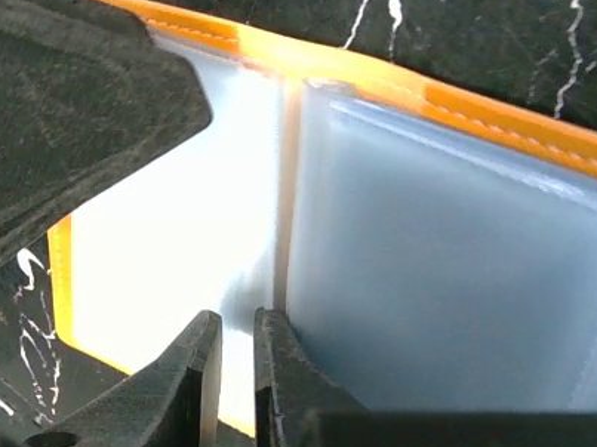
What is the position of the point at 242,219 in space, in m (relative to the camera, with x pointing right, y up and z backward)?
(-0.012, 0.001, -0.141)

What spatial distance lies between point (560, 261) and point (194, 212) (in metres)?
0.08

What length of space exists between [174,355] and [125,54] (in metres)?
0.05

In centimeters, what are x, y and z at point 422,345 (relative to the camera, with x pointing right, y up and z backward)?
(2.3, -2.3, -12.1)

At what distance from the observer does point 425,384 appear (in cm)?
12.4

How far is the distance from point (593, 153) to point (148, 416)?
0.07 m

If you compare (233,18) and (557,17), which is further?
(233,18)

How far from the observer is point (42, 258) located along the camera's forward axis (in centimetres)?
20.1

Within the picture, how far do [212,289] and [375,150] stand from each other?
0.202 ft

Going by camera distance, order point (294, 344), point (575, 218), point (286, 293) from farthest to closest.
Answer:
point (286, 293) > point (294, 344) > point (575, 218)

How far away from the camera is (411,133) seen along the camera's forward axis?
0.11 m

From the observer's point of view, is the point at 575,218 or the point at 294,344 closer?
the point at 575,218

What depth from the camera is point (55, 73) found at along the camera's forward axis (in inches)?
3.71

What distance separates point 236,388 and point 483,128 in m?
0.10

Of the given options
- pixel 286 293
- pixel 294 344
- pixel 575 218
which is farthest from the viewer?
pixel 286 293

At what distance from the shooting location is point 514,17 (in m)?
0.10

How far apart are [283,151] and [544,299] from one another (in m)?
0.06

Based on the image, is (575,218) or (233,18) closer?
(575,218)

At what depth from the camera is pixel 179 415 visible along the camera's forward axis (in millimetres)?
95

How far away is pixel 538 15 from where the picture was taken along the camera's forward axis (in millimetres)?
98

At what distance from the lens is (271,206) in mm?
135

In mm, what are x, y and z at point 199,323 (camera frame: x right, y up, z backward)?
(-21, -21, -132)

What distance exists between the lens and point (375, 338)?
12.8 cm
